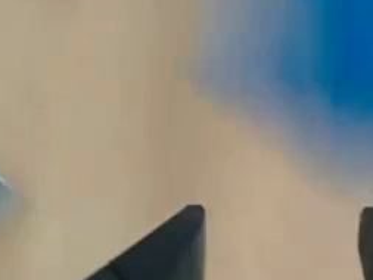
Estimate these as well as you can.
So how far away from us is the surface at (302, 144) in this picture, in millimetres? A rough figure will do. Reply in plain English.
About 209 mm from the camera.
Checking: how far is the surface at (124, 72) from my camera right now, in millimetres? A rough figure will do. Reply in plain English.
Roughly 229 mm.
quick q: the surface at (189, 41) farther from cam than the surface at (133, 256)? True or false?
true
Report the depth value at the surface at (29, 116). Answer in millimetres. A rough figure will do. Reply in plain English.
I'd estimate 220 mm.
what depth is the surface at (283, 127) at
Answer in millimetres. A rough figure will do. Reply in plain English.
It's about 214 mm away.
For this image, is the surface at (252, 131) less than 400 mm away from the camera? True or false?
true
